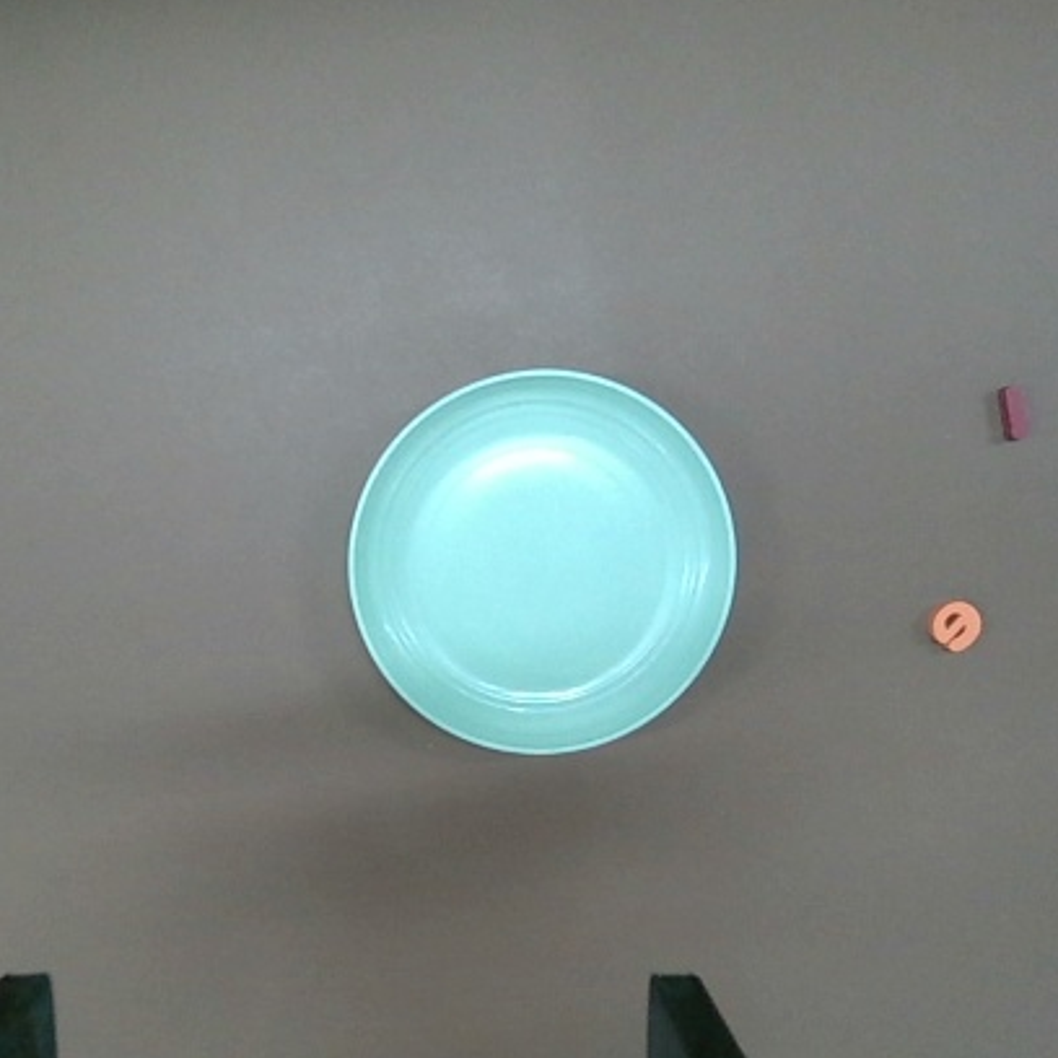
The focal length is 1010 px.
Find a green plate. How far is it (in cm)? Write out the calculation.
Location: (545, 551)
Edge pixels: (351, 562), (735, 562)
Apparent size = 735 - 351 = 384 px
Actual size ≈ 19.7 cm
Distance from the camera = focal length · actual size / apparent size = 1010 · 19.7 / 384 = 51.8 cm
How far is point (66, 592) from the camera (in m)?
0.54
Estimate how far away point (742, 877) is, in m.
0.56
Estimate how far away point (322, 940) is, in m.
0.57
